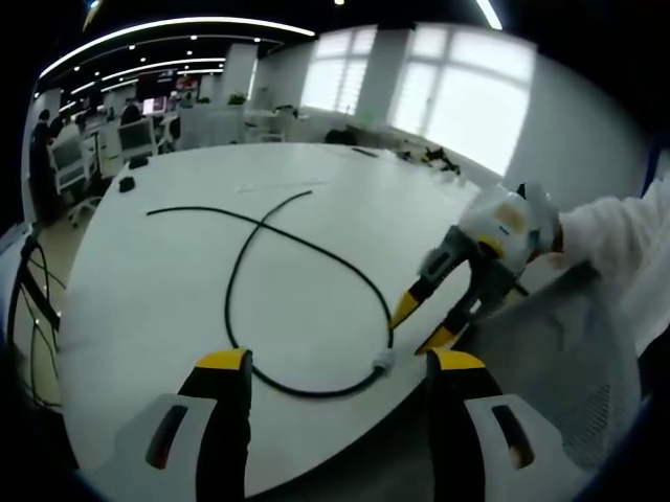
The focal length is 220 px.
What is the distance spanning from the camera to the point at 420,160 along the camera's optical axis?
1.51 metres

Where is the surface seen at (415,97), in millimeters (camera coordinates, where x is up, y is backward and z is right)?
(1893, -2102, 941)

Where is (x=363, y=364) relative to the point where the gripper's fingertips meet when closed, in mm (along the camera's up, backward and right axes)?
(-78, -129, 28)

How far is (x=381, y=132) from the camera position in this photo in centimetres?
230.7

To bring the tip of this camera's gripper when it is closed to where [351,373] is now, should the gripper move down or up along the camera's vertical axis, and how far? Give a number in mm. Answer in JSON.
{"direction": "down", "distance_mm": 83}

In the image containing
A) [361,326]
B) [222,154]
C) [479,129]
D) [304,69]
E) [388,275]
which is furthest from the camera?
[304,69]

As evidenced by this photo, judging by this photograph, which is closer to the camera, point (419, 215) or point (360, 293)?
point (360, 293)

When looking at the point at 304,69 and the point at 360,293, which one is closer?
the point at 360,293

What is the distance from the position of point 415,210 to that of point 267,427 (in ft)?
2.24

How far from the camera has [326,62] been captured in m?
2.80

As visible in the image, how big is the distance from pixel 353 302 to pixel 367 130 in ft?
8.62

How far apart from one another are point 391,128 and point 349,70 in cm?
132.0

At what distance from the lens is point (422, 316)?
327mm

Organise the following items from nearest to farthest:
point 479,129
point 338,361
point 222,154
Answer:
point 338,361
point 222,154
point 479,129

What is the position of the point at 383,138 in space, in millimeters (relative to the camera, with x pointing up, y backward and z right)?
(1280, -2215, 511)

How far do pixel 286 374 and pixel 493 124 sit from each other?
8.482 feet

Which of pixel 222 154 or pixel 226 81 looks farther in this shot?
pixel 226 81

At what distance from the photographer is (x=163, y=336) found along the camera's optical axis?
0.645 ft

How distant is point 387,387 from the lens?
223 mm

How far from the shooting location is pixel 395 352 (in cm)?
26.2

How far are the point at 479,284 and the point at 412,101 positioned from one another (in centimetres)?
282.9

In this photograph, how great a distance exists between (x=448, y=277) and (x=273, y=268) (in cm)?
34.8

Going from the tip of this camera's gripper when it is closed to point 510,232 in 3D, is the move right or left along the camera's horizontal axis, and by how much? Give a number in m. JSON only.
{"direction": "right", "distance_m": 0.124}

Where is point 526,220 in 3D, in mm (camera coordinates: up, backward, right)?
(25, -122, 143)

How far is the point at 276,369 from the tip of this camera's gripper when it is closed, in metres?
0.14

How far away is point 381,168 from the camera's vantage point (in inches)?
40.86

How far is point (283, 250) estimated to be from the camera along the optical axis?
383mm
